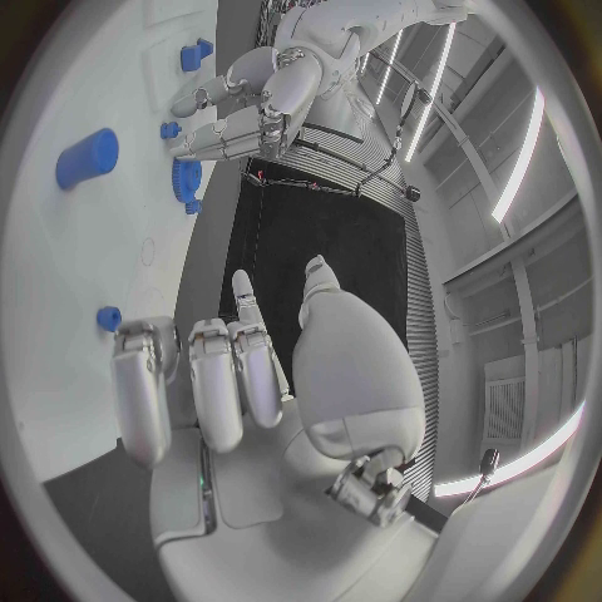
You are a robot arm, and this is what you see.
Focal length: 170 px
depth of pixel (174,216)
a) 74.6 centimeters
b) 154.3 centimeters
c) 17.4 centimeters
d) 36.1 centimeters
c
depth of pixel (391,171)
a) 168.2 centimeters
b) 36.5 centimeters
c) 360.9 centimeters
d) 78.4 centimeters
a
depth of pixel (306,177)
a) 101.0 centimeters
b) 48.6 centimeters
a
depth of pixel (193,149)
a) 12.4 centimeters
b) 2.6 centimeters
c) 5.7 centimeters
a
depth of pixel (427,442)
a) 875.2 centimeters
b) 117.4 centimeters
c) 448.0 centimeters
d) 229.3 centimeters
b
